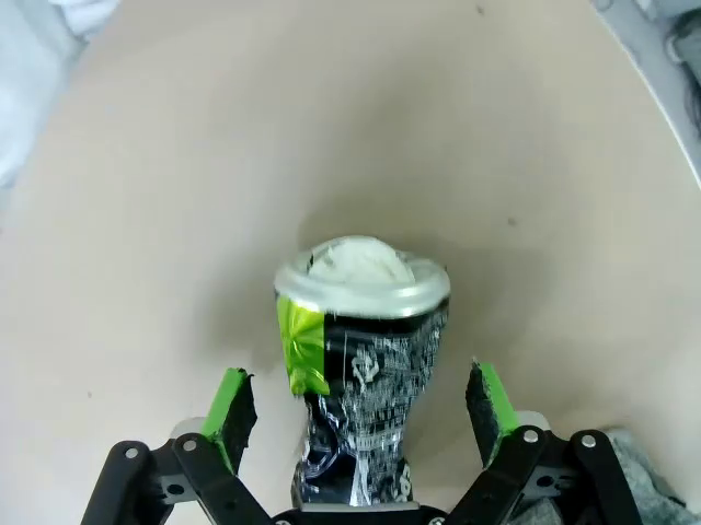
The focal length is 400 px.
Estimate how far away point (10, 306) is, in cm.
16.9
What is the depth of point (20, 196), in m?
0.151
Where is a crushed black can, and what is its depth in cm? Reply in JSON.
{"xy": [362, 350], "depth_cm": 10.8}
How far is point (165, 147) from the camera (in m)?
0.145
